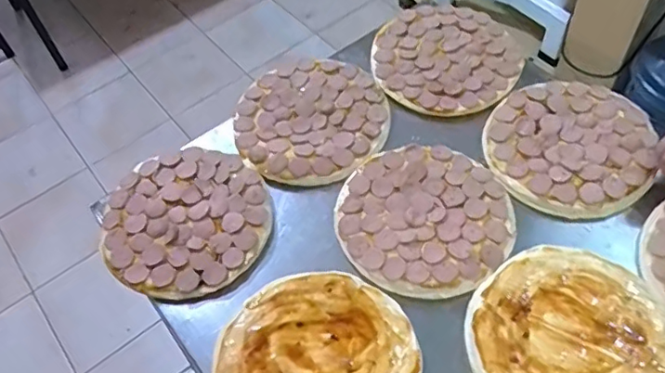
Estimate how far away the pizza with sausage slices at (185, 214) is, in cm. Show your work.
Opposite edges: (101, 224), (272, 224)
Physical span ≈ 20.7 cm
Apparent span = 272 - 101 = 171 px
Focal length ≈ 570 px
Depth = focal length * physical span / apparent span = 570 * 20.7 / 171 = 69.0 cm
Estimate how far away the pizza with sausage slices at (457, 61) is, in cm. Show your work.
Opposite edges: (370, 60), (525, 60)
Physical span ≈ 22.5 cm
Apparent span = 525 - 370 = 155 px
Depth = focal length * physical span / apparent span = 570 * 22.5 / 155 = 82.7 cm
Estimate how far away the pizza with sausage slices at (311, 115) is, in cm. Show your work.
Opposite edges: (233, 122), (390, 122)
Physical span ≈ 21.3 cm
Apparent span = 390 - 233 = 157 px
Depth = focal length * physical span / apparent span = 570 * 21.3 / 157 = 77.3 cm
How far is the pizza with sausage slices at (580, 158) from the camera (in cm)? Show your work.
Opposite edges: (481, 140), (658, 140)
Physical span ≈ 22.0 cm
Apparent span = 658 - 481 = 177 px
Depth = focal length * physical span / apparent span = 570 * 22.0 / 177 = 70.8 cm
